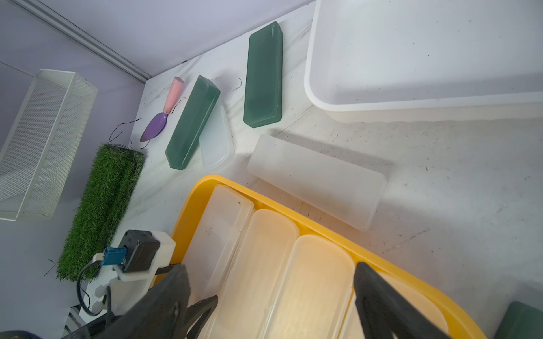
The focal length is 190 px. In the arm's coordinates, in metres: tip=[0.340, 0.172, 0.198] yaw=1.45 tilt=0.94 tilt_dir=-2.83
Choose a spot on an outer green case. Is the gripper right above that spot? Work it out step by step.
Outer green case: pixel (264, 60)
Spot straight below the gripper: (335, 257)
Offset right in the picture ≈ -0.092 m
Offset up in the picture ≈ 0.319 m
Picture right, in the arm's axes = (cos(yaw), sin(yaw)) = (cos(1.45), sin(1.45)) = (0.121, 0.993)
Picture up, in the arm's axes = (-sin(yaw), cos(yaw)) = (-0.993, 0.121)
Move = offset right × picture right + offset up × picture up = -0.092 × (0.121, 0.993) + 0.319 × (-0.993, 0.121) = (-0.328, -0.053) m
New position = tip + move = (0.340, 0.172) + (-0.328, -0.053) = (0.012, 0.119) m
Length of the move = √((-0.328)² + (-0.053)²) = 0.332 m
Lined up (within 0.02 m)? 0.332 ≥ 0.02, so no
